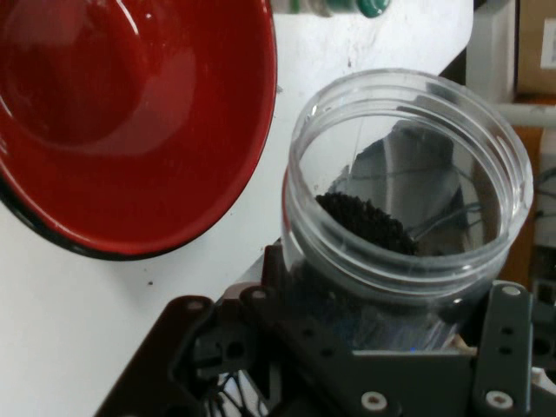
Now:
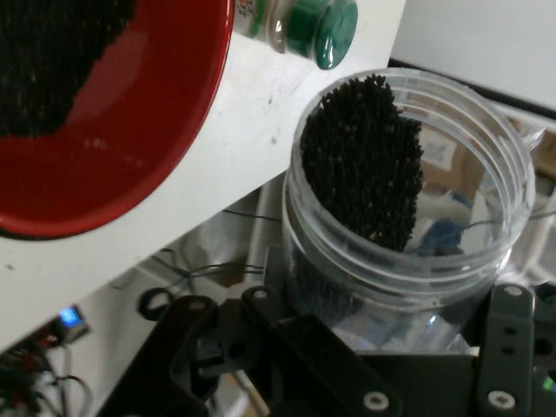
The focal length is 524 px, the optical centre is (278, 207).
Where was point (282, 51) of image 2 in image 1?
[328, 14]
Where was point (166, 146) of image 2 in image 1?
[245, 143]
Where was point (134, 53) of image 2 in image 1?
[195, 68]
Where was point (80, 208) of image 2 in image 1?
[183, 221]
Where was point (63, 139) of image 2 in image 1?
[158, 165]
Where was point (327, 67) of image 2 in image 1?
[376, 13]
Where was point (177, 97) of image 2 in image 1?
[243, 95]
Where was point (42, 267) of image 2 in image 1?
[180, 278]
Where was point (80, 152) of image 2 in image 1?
[174, 172]
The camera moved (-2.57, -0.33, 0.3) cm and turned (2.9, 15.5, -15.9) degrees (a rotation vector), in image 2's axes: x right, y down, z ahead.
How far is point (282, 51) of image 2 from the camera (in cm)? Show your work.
In image 1: (328, 14)
Lens distortion: small
Corrected for the turn = (328, 14) rotated by (-2.9, -15.5, 15.9) degrees = (234, 45)
Parallax in x = 234 − 282 = -48 px
Pixels from centre = 234 − 278 = -44 px
Depth = (focal length × move right − pixels from centre × move ahead) / parallax = (524 × (-2.57) − (-44) × 0.3) / (-48) = (-1346.68 − (-13.2)) / (-48) = -1333.48 / (-48) = 27.8 cm
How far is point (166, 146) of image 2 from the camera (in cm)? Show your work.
In image 1: (245, 143)
Lens distortion: small
Corrected for the turn = (245, 143) rotated by (-2.9, -15.5, 15.9) degrees = (116, 140)
Parallax in x = 116 − 166 = -50 px
Pixels from centre = 116 − 278 = -162 px
Depth = (focal length × move right − pixels from centre × move ahead) / parallax = (524 × (-2.57) − (-162) × 0.3) / (-50) = (-1346.68 − (-48.6)) / (-50) = -1298.08 / (-50) = 26.0 cm
